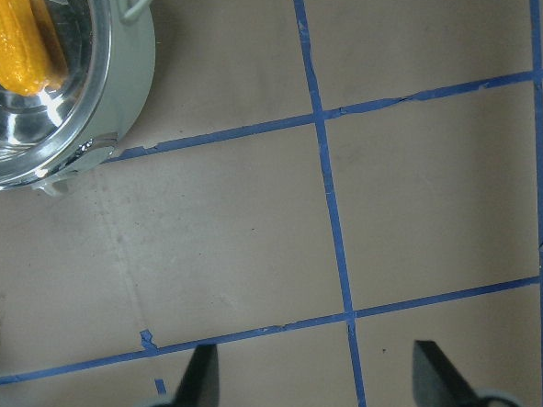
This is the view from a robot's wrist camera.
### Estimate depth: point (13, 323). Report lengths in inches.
Roughly 19.9 inches.

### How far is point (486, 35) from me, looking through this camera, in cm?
Point (486, 35) sits about 43.2 centimeters away.

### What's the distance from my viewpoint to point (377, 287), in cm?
It's 49.7 centimeters away.

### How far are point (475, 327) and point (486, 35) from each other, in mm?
About 337 millimeters apart.

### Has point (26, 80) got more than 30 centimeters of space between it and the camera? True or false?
True.

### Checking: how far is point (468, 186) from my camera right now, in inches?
18.5 inches or so.

